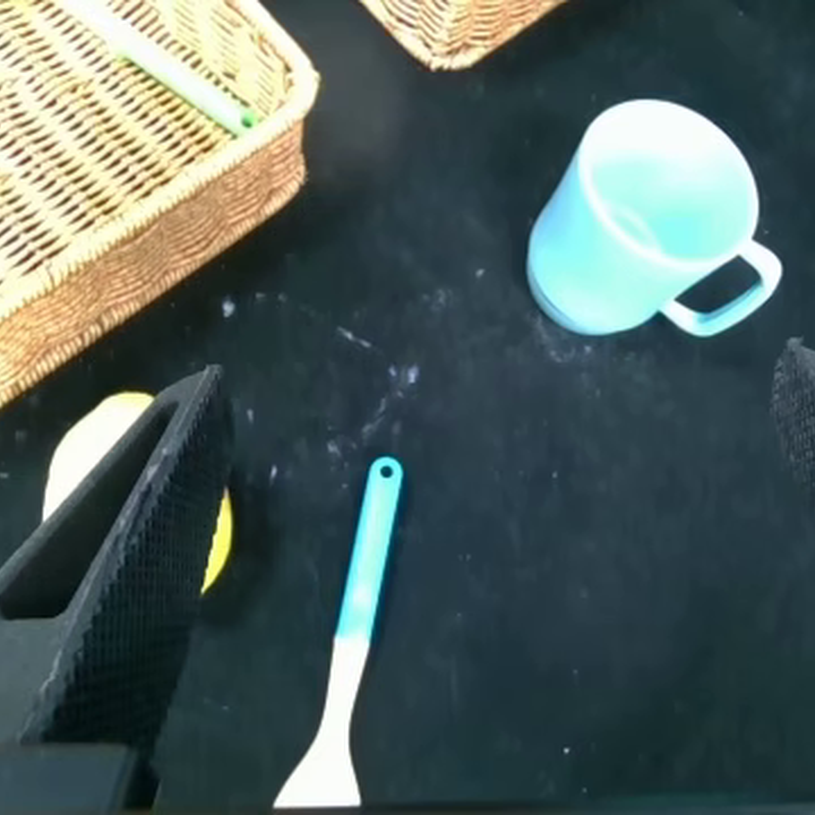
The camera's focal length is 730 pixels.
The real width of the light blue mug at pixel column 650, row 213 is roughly 4 in.
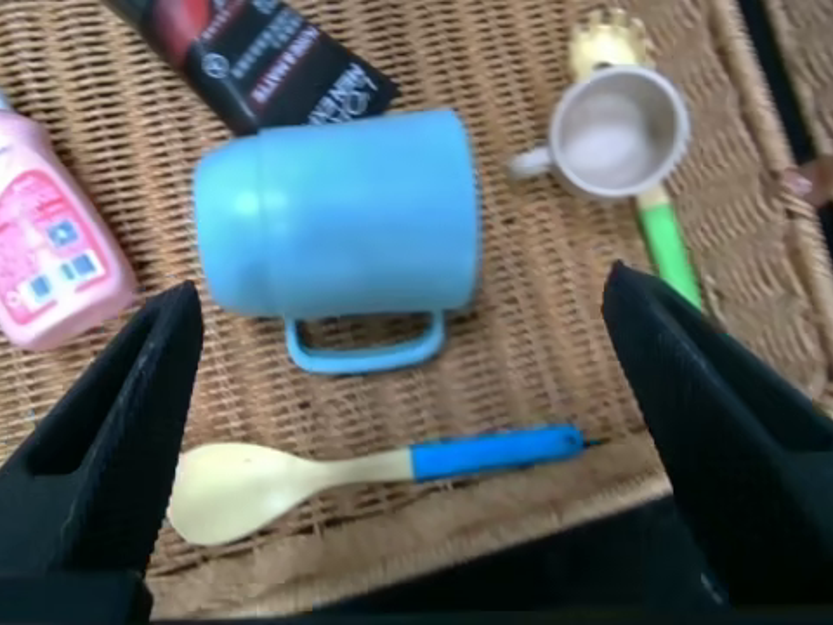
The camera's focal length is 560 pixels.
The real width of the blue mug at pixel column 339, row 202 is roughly 4 in.
